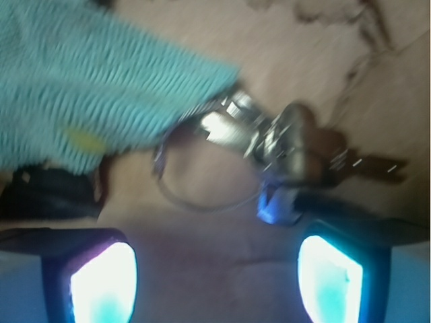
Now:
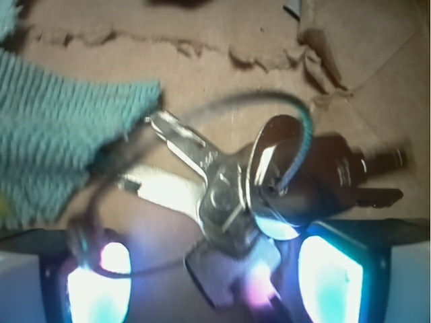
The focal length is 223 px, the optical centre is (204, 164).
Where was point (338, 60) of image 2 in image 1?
[391, 21]
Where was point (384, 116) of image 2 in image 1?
[422, 77]
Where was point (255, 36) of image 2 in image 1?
out of view
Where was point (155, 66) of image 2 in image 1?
[229, 19]
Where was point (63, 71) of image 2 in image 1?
[154, 23]
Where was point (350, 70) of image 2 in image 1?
[401, 31]
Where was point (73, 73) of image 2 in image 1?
[161, 25]
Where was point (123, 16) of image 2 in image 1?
out of view
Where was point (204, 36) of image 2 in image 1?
out of view
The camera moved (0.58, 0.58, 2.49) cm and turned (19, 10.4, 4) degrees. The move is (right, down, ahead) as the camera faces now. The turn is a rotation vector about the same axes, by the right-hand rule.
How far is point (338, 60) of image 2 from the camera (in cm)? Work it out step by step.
Same point in image 1: (391, 21)
Lens distortion: too large to triangulate
Depth by eye: about 7.0 cm
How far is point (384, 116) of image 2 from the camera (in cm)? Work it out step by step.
Same point in image 1: (422, 77)
Lens distortion: too large to triangulate
Depth by eye: about 6.9 cm
